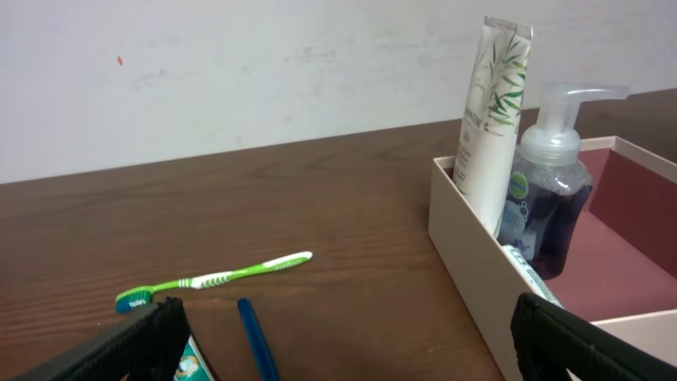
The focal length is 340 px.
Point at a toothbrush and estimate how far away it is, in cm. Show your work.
Pixel: (138, 296)
Opposite edges: (115, 304), (306, 252)
Size in the image = sqrt((306 - 115)^2 + (304 - 252)^2) = 198 px
True size ≈ 18.1 cm
Depth = focal length * true size / size in the image = 340 * 18.1 / 198 = 31.1 cm
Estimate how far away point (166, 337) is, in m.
0.085
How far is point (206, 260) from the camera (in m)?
0.365
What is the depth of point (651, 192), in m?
0.305
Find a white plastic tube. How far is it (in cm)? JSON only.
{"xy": [485, 151], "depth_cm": 26.2}
